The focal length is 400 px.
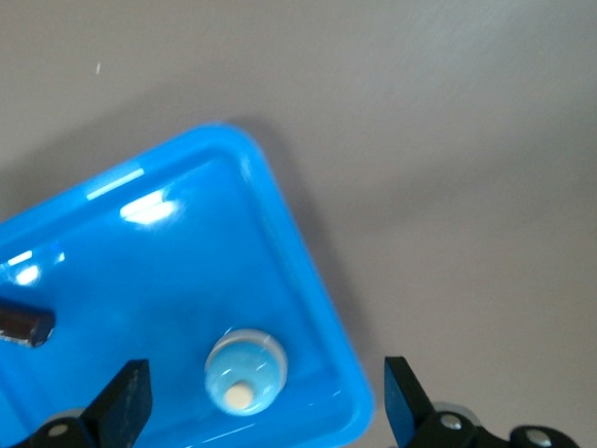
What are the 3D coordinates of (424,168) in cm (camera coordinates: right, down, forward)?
(9.3, -4.1, 29.3)

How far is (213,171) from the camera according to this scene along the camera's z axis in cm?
29.8

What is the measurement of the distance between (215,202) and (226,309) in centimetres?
8.7

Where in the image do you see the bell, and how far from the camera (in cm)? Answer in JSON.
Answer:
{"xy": [245, 372], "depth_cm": 29.5}

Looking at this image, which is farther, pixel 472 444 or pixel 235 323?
pixel 235 323

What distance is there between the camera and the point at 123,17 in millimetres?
282

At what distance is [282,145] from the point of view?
0.968 feet

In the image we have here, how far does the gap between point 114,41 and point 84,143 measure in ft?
0.259

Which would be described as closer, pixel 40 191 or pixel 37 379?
pixel 40 191

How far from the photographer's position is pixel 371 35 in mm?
277

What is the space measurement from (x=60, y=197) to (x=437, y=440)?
274mm

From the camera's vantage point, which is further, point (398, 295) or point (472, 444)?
point (398, 295)

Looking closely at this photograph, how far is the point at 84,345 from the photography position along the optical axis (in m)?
0.334

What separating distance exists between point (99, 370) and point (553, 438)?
1.133ft

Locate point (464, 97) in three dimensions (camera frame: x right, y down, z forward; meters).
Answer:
(0.118, -0.090, 0.282)

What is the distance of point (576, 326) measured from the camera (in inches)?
12.32

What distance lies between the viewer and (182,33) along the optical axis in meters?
0.283

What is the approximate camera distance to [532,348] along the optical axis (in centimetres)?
31.9
